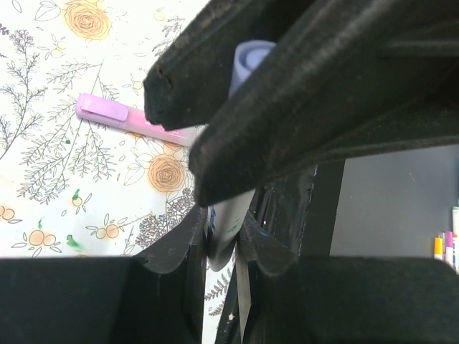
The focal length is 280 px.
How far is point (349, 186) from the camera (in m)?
0.429
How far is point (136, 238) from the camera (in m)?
0.276
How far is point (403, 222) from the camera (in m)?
0.484
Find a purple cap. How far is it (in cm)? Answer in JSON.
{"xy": [448, 233], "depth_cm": 54.2}
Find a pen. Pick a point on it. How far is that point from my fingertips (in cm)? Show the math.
Where the fingertips would meet: pixel (221, 208), depth ≈ 14.9 cm
Pen: pixel (104, 111), depth ≈ 25.9 cm
Forward = object depth - fingertip depth = 25.9 - 14.9 = 11.0 cm
Right of the fingertips ≈ -10.9 cm
Down from the fingertips ≈ -7.6 cm
Distance = sqrt(forward^2 + right^2 + down^2) = sqrt(11.0^2 + (-10.9)^2 + (-7.6)^2) = 17.3 cm
